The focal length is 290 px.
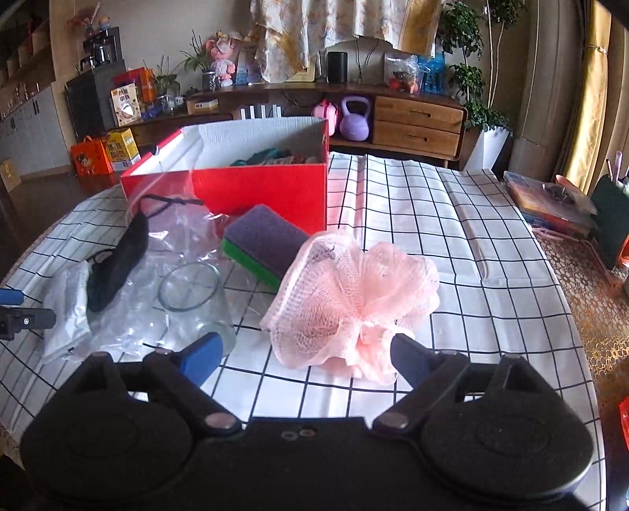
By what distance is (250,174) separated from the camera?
1.026 ft

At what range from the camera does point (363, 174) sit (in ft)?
1.69

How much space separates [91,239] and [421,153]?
1.62 m

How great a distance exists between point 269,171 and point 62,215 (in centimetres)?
210.0

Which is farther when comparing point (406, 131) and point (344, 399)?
point (406, 131)

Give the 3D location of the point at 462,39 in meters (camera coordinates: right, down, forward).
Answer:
(0.835, -1.240, 1.052)

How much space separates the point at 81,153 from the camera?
5.828ft

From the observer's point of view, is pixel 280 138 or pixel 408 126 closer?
pixel 280 138

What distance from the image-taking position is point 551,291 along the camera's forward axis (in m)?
0.28

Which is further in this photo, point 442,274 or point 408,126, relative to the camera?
point 408,126

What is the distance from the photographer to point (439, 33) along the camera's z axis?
111.7 centimetres

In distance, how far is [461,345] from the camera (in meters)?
0.26

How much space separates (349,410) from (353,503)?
0.647 feet

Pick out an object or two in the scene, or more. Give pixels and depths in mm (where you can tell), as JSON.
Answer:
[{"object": "black eye mask", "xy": [118, 267], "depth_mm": 250}, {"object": "red box", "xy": [271, 188], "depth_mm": 325}, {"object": "purple-green sponge", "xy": [263, 243], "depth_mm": 298}, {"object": "pink mesh pouf", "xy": [354, 298]}, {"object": "clear glass jar", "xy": [197, 302]}, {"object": "white printed packet", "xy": [67, 310], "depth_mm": 235}]

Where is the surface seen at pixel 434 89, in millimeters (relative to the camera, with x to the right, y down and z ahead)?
(784, -1112, 1451)

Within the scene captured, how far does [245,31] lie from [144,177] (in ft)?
5.99

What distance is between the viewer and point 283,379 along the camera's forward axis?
24.0 cm

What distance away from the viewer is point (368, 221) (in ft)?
1.35
